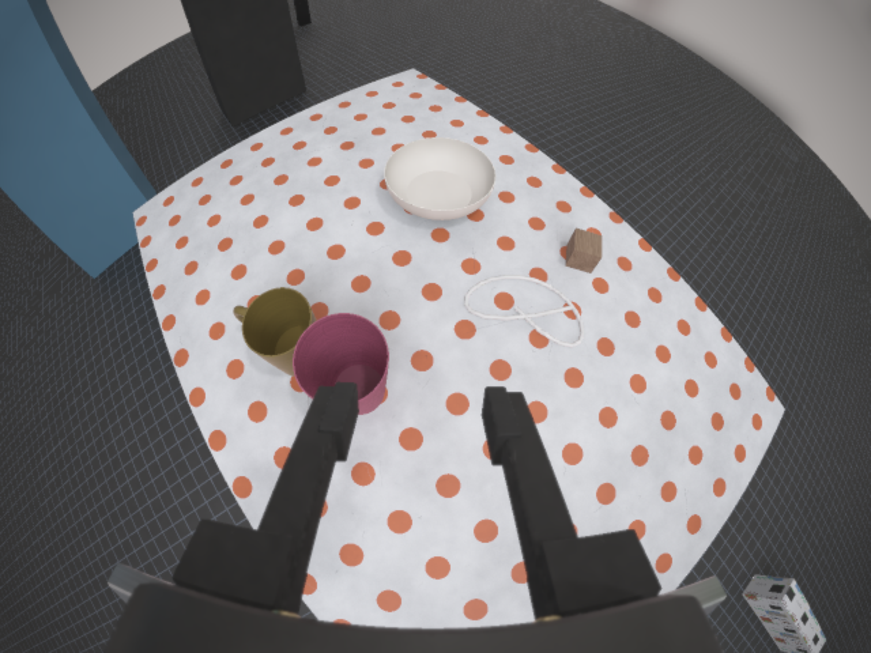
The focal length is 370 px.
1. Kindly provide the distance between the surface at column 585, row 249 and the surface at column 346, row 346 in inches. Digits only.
11.6
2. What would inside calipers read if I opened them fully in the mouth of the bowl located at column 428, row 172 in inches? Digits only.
5.6
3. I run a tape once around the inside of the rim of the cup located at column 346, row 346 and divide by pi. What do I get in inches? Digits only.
3.0
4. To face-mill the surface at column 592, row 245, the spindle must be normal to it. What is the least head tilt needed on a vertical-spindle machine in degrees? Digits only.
0
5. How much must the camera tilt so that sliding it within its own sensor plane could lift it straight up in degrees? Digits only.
66
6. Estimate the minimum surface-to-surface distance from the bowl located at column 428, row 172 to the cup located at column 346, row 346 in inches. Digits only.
7.2
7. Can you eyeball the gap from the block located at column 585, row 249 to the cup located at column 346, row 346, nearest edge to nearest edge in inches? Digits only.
10.1
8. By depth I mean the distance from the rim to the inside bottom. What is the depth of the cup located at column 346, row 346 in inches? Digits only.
3.7
